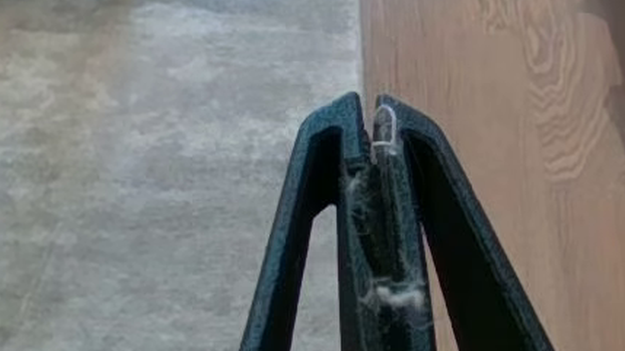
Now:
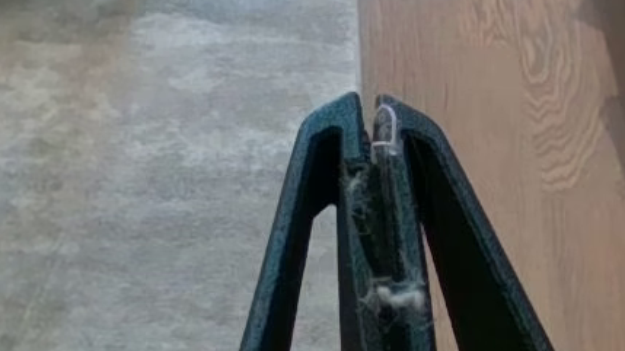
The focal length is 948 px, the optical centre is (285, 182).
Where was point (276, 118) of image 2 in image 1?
[276, 107]
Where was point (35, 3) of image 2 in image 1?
out of view
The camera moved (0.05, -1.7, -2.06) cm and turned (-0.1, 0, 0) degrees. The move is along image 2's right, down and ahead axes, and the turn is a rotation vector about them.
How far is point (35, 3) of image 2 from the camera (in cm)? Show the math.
Same point in image 1: out of view, so can't triangulate
Depth ≈ 166.2 cm
